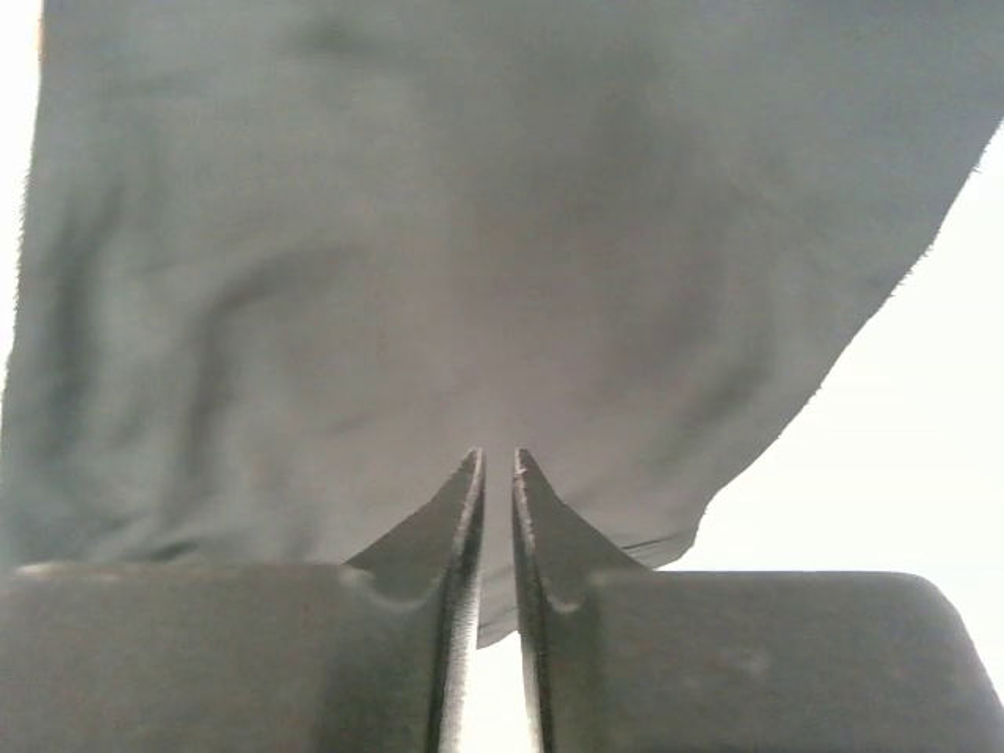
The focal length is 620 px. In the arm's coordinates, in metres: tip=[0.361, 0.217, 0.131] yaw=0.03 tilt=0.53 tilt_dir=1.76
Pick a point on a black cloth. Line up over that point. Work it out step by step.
Black cloth: at (350, 242)
Going straight down, the gripper lands at: (527, 334)
Offset right in the image ≈ -0.074 m
Offset up in the image ≈ 0.037 m
Image right, in the arm's axes = (cos(yaw), sin(yaw)) = (cos(0.03), sin(0.03)) = (1.000, 0.030)
Image up, in the arm's axes = (-sin(yaw), cos(yaw)) = (-0.030, 1.000)
Move = offset right × image right + offset up × image up = -0.074 × (1.000, 0.030) + 0.037 × (-0.030, 1.000) = (-0.075, 0.035) m
New position = tip + move = (0.361, 0.217) + (-0.075, 0.035) = (0.286, 0.252) m
Length of the move = √((-0.075)² + 0.035²) = 0.083 m
Lined up to begin with (within 0.02 m)? 0.083 ≥ 0.02, so no
